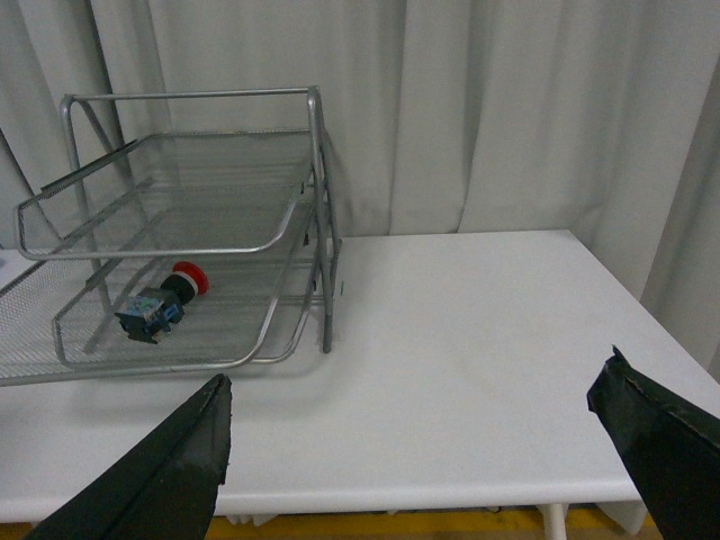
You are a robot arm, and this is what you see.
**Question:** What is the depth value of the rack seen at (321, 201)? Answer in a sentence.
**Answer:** The photo places the rack seen at (321, 201) at a depth of 490 mm.

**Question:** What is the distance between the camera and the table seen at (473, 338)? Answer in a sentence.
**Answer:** Relative to the camera, the table seen at (473, 338) sits at a depth of 528 mm.

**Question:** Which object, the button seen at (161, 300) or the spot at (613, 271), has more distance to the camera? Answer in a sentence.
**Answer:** When the button seen at (161, 300) and the spot at (613, 271) are compared by camera distance, the farther is the spot at (613, 271).

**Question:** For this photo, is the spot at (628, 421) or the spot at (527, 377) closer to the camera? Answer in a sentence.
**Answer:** Depth-wise, of the spot at (628, 421) and the spot at (527, 377), the nearer is the spot at (628, 421).

